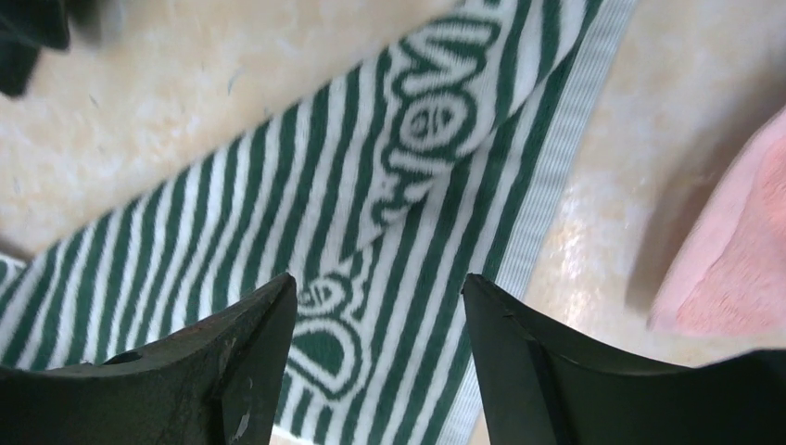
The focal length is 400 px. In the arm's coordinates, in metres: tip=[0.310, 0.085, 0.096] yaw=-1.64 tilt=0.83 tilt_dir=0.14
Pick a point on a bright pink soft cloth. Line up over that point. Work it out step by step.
Bright pink soft cloth: pixel (721, 296)
Spot straight below the gripper: (415, 252)
Gap right in the image ≈ 0.144 m
Gap up in the image ≈ -0.014 m
Image right, in the arm's axes = (cos(yaw), sin(yaw)) = (cos(-1.64), sin(-1.64)) = (-0.069, -0.998)
Image up, in the arm's axes = (-sin(yaw), cos(yaw)) = (0.998, -0.069)
Move = gap right · image right + gap up · image up = 0.144 · (-0.069, -0.998) + (-0.014) · (0.998, -0.069) = (-0.024, -0.143) m
New position = tip + move = (0.310, 0.085) + (-0.024, -0.143) = (0.286, -0.058) m
Distance to move = √((-0.024)² + (-0.143)²) = 0.145 m
Lined up before moving (within 0.02 m)? 0.145 ≥ 0.02, so no
